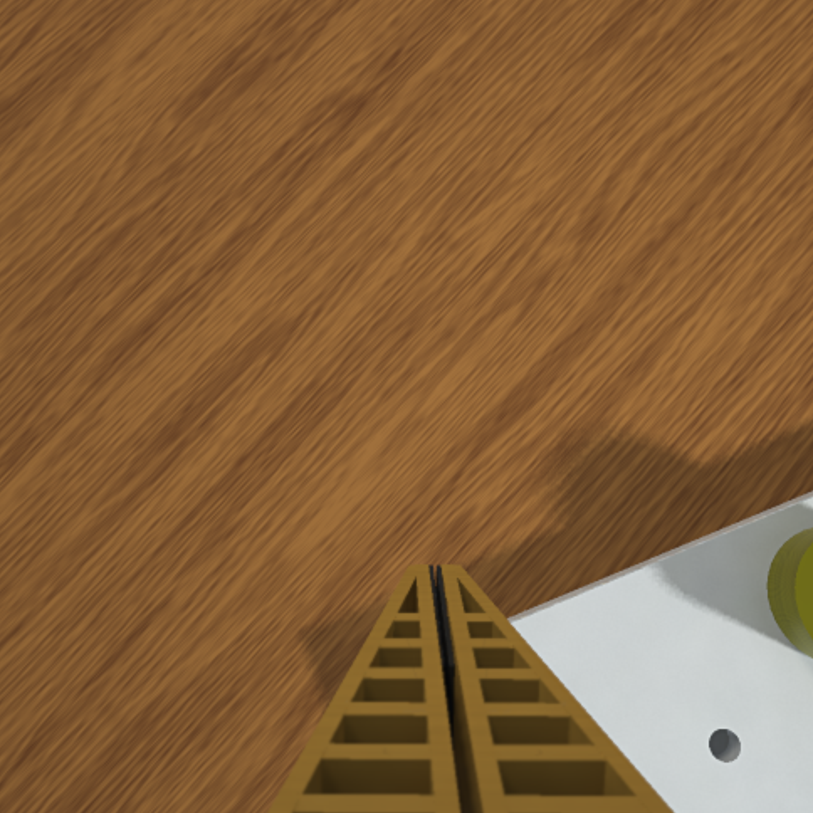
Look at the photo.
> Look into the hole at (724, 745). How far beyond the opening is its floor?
11 millimeters
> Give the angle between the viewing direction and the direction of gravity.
12°
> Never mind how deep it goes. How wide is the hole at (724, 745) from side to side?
10 millimeters
